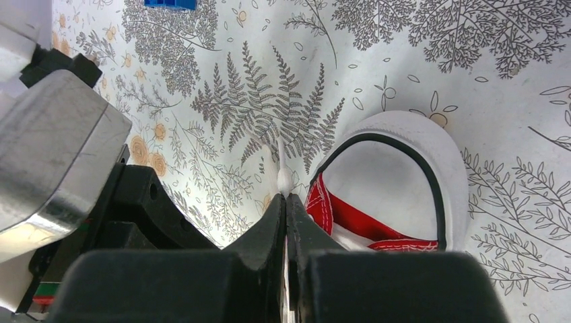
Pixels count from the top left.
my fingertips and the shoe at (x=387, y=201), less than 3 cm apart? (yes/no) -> no
